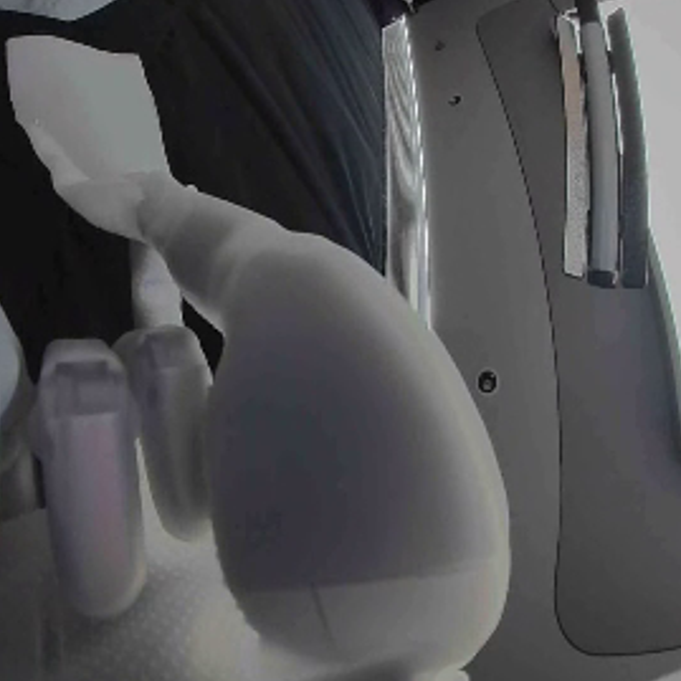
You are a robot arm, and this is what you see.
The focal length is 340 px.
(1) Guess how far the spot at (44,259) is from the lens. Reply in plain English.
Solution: The depth of the spot at (44,259) is 37cm.
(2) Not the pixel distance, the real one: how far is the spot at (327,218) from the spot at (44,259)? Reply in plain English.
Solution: Measured point to point, the spot at (327,218) and the spot at (44,259) are 105cm apart.
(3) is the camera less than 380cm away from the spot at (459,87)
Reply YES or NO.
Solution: YES
